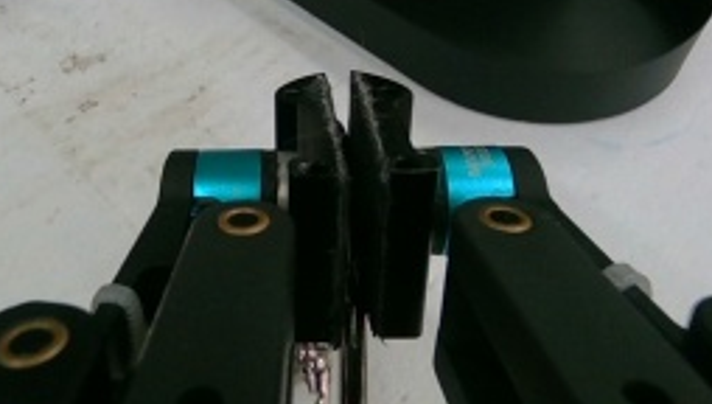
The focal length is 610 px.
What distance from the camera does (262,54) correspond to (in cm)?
28.0

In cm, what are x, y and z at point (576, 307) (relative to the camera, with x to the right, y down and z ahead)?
(2.2, 1.0, 6.5)

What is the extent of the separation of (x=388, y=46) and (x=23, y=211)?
0.17 m

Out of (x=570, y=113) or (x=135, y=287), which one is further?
(x=570, y=113)

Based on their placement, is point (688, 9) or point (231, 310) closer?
point (231, 310)

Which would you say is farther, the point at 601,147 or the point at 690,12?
the point at 690,12

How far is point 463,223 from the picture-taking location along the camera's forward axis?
7.8 centimetres

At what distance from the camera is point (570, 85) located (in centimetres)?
24.4

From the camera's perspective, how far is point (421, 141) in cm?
25.3

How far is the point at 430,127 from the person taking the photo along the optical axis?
0.26m

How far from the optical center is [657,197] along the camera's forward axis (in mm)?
243

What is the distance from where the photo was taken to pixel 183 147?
245mm

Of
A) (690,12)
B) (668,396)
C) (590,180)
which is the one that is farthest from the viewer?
(690,12)

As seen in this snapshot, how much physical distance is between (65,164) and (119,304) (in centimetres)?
19.6

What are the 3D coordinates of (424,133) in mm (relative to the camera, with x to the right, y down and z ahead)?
(28, -29, 256)

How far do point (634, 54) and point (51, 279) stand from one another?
0.27 metres

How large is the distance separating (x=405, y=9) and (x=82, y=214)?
183mm

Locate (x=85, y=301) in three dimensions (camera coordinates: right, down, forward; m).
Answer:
(-0.092, 0.034, 0.201)

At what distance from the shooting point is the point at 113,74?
0.880 ft

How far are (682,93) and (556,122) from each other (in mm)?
62

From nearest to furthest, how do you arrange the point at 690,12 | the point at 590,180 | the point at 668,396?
the point at 668,396 → the point at 590,180 → the point at 690,12

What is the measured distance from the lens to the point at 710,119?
269mm

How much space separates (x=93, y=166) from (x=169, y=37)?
8.3 centimetres
